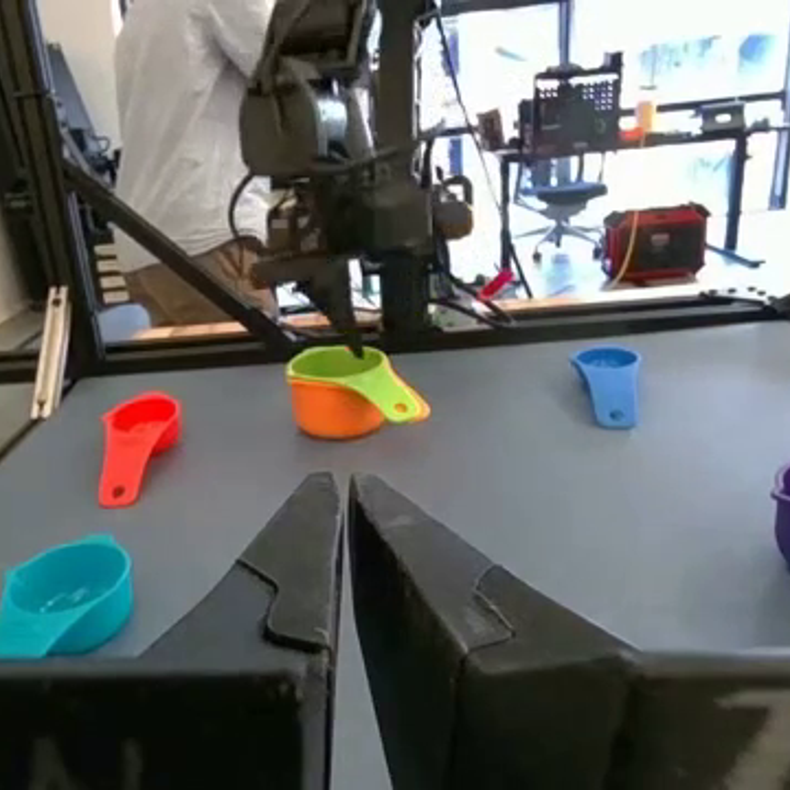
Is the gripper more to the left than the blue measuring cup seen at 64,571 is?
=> No
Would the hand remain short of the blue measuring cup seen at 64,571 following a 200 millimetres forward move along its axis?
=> Yes
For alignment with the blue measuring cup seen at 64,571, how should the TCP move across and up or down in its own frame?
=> 143 millimetres to the left, 182 millimetres down
